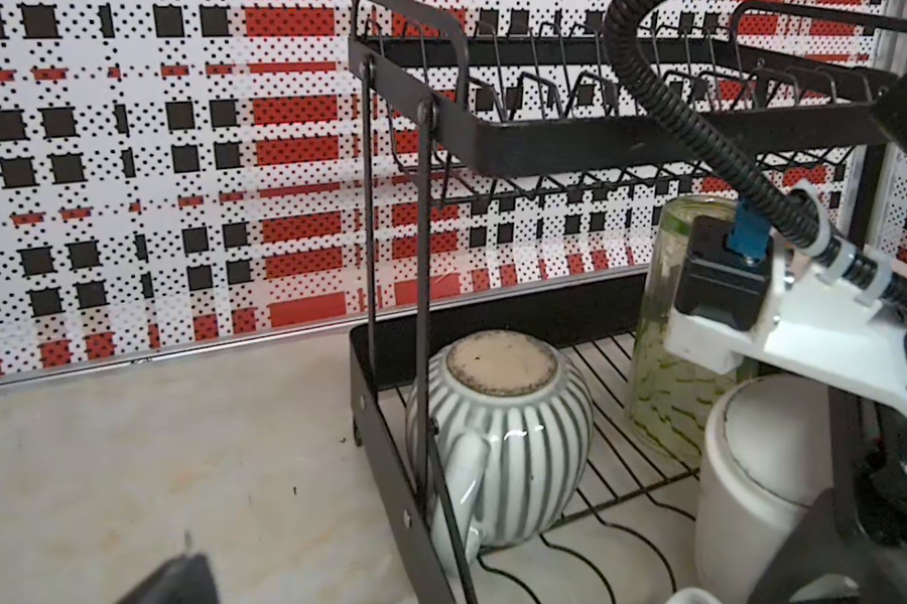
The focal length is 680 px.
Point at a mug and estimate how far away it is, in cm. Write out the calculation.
Position in the image: (512, 405)
Endpoints: (440, 452), (591, 424)
Apparent size = sqrt((591 - 440)^2 + (452 - 424)^2) = 154 px
Physical size ≈ 7.8 cm
Depth = focal length * physical size / apparent size = 680 * 7.8 / 154 = 34.4 cm
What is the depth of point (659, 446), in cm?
42.8
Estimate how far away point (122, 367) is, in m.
0.518
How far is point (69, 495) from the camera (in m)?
0.397
